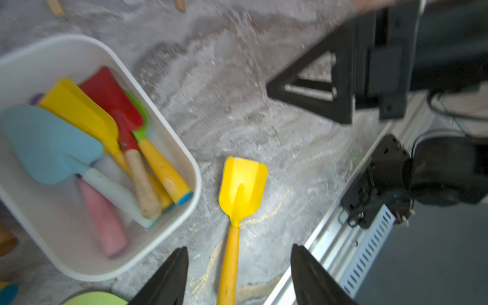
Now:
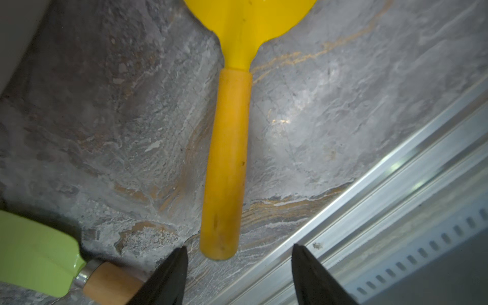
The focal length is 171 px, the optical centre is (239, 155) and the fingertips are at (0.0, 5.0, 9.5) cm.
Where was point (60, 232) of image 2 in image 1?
out of view
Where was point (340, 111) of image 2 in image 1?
[271, 239]
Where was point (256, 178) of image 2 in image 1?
[241, 272]
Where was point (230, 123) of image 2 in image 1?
[232, 246]
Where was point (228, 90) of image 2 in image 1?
[232, 235]
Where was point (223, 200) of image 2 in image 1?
[230, 278]
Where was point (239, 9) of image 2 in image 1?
[236, 207]
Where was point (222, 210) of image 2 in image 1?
[229, 284]
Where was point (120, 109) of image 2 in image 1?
[188, 240]
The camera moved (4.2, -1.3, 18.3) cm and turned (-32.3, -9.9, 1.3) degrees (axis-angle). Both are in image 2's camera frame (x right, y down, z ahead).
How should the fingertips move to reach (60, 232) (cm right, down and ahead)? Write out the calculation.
In image 1: out of view, so can't triangulate
Depth by eye ≈ 12.2 cm
Right of the camera ≈ -12.9 cm
Down from the camera ≈ 5.1 cm
Offset = (right, down, depth) - fingertips = (-12.9, 5.1, 12.2) - (0.0, 5.0, 9.5) = (-12.9, 0.1, 2.7) cm
If I closed now, would that point be between the fingertips? no
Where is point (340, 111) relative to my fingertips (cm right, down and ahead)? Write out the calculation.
In image 1: (271, 239)
Lens distortion: small, but non-square pixels can throw off triangulation
Depth by eye ≈ 10.5 cm
Right of the camera = (x - centre x) * depth / focal length = (340 - 239) * 10.5 / 171 = 6.2 cm
Down from the camera = (y - centre y) * depth / focal length = (111 - 155) * 10.5 / 171 = -2.7 cm
Offset = (right, down, depth) - fingertips = (6.2, -2.7, 10.5) - (0.0, 5.0, 9.5) = (6.2, -7.7, 1.0) cm
If I closed now, would that point be between the fingertips? no
